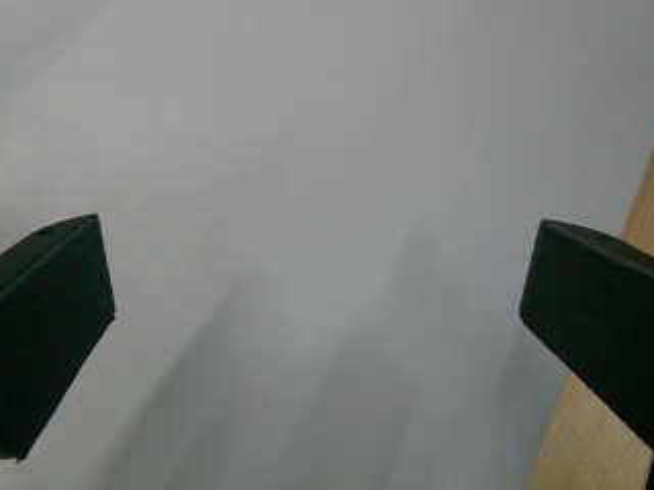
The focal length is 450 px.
Q1. Is the spot at [62, 288] less than 50 mm out from the lens?
A1. no

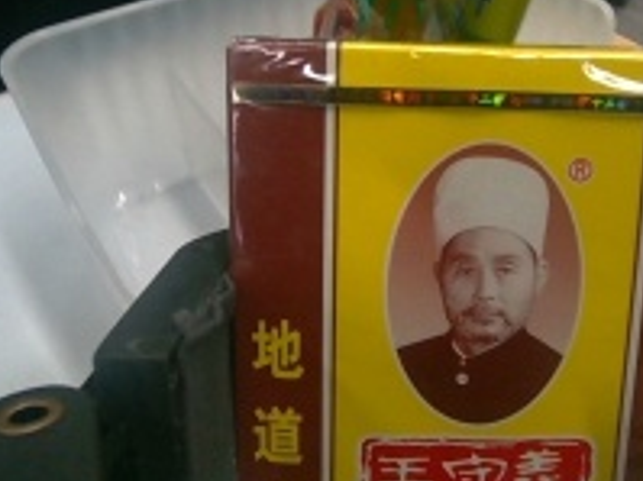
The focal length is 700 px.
Q2. Is the spot at [169, 62] less than 440 mm out from the lens?
A2. yes

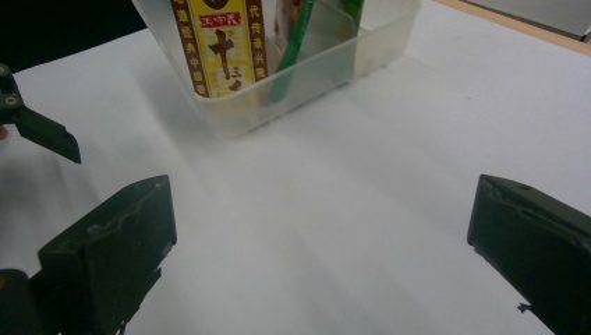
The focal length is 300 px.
Q3. Is the spot at [488, 161] less than 280 mm out from the lens?
A3. yes

